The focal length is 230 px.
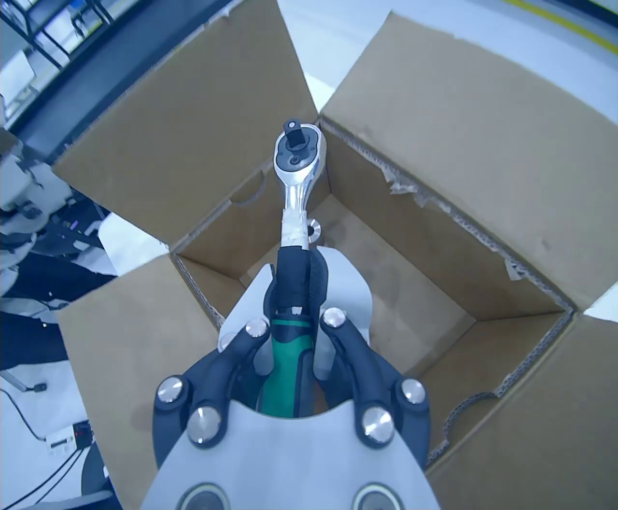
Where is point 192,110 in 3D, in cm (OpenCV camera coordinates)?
(-8.8, -12.4, 19.4)

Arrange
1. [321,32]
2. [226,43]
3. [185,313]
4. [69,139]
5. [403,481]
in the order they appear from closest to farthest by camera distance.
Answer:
[403,481], [226,43], [185,313], [69,139], [321,32]

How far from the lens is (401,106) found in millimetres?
224

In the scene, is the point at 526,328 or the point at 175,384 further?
the point at 526,328

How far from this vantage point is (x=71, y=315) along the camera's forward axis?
0.723 feet

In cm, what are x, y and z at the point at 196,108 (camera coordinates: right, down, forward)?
(-8.5, -12.6, 19.5)

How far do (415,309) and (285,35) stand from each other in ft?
1.164

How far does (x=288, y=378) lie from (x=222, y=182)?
211 mm

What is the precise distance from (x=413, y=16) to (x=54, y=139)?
2.006 metres

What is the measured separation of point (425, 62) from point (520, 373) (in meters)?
0.291

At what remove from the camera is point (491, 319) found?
275mm

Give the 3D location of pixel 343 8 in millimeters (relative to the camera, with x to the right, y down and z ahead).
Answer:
(328, -1725, 1496)

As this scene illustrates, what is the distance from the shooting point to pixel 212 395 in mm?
77

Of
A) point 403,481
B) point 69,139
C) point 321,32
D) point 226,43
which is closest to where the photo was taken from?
point 403,481

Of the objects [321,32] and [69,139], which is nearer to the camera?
[69,139]

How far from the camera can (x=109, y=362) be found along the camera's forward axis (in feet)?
0.675

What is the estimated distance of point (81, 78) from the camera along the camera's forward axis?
61.3cm

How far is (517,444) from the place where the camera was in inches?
5.77

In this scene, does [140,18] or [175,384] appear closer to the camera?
[175,384]

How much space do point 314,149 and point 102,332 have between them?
0.249 m

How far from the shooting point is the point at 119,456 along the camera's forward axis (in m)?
0.173

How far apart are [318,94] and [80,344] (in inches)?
23.11

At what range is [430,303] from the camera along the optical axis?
333 millimetres
